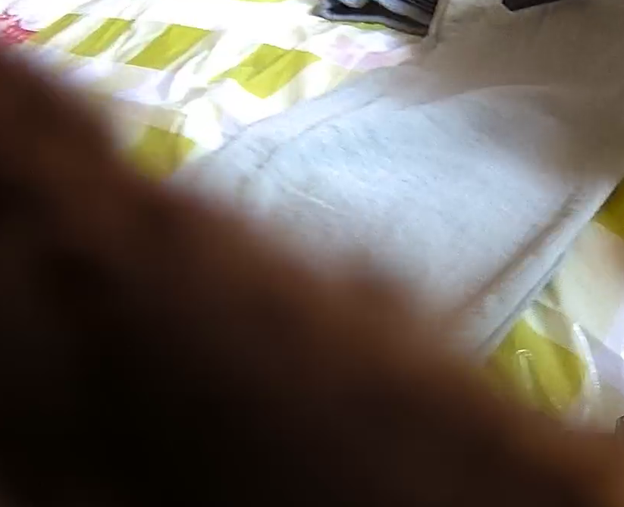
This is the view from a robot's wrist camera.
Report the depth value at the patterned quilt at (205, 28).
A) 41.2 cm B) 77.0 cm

A

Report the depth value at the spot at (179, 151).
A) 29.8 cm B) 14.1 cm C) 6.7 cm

A

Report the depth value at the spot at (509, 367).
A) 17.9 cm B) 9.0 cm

A

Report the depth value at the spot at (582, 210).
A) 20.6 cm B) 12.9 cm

A

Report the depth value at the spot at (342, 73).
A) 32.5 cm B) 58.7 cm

A

